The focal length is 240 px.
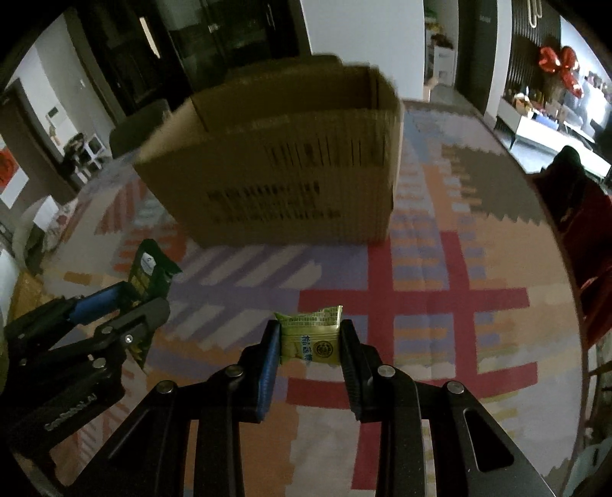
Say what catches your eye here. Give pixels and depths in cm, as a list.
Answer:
- small light green snack pouch [311,337]: 11.1 cm
- patterned tablecloth [440,306]: 20.3 cm

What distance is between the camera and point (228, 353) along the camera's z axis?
215 millimetres

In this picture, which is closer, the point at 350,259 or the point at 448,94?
the point at 350,259

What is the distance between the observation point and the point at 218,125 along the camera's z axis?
0.27 m

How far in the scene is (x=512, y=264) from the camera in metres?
0.20

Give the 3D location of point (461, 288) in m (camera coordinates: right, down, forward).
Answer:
(0.157, 0.026, 0.207)

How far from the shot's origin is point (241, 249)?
27.6 centimetres

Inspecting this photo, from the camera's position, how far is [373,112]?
0.12 metres

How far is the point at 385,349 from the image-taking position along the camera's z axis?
0.19m

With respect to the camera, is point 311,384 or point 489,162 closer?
point 311,384

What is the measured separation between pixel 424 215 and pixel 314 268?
5.82 inches

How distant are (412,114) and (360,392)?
52.3 centimetres

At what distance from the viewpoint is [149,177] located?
173 mm

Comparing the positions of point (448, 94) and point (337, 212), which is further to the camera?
point (448, 94)

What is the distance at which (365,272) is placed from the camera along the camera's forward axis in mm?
235

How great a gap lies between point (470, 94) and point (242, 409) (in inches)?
135.46

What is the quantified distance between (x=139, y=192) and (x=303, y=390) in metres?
0.52

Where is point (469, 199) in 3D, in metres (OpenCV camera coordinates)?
(0.218, -0.087, 0.259)
